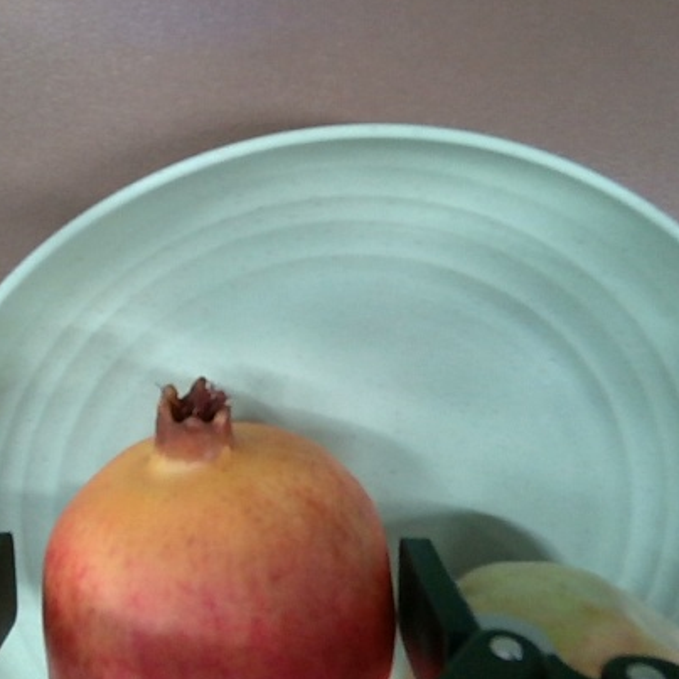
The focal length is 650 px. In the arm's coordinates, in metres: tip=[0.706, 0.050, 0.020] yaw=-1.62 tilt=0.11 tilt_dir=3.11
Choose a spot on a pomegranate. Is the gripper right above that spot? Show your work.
Pomegranate: at (214, 582)
Going straight down, the gripper lands at: (215, 513)
Gap right in the image: about 0.003 m
Gap up in the image: about 0.022 m (measured in the arm's xy plane; from this camera angle, the point appears below the landing spot)
Image right, in the arm's axes = (cos(yaw), sin(yaw)) = (cos(-1.62), sin(-1.62)) = (-0.049, -0.999)
Image up, in the arm's axes = (-sin(yaw), cos(yaw)) = (0.999, -0.049)
Move = gap right * image right + gap up * image up = 0.003 * (-0.049, -0.999) + 0.022 * (0.999, -0.049) = (0.022, -0.004) m
Target = tip + move = (0.706, 0.050) + (0.022, -0.004) = (0.728, 0.046) m
Distance to move = sqrt(0.022^2 + (-0.004)^2) = 0.022 m
Lined up (within 0.02 m)? 0.022 >= 0.02, so no
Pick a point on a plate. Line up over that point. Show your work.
Plate: at (541, 374)
Going straight down, the gripper lands at: (215, 513)
Gap right in the image: about 0.086 m
Gap up in the image: about 0.040 m
Image right, in the arm's axes = (cos(yaw), sin(yaw)) = (cos(-1.62), sin(-1.62)) = (-0.049, -0.999)
Image up, in the arm's axes = (-sin(yaw), cos(yaw)) = (0.999, -0.049)
Move = gap right * image right + gap up * image up = 0.086 * (-0.049, -0.999) + 0.040 * (0.999, -0.049) = (0.036, -0.088) m
Target = tip + move = (0.706, 0.050) + (0.036, -0.088) = (0.742, -0.038) m
Distance to move = sqrt(0.036^2 + (-0.088)^2) = 0.095 m
Lined up to begin with (within 0.02 m)? 0.095 >= 0.02, so no
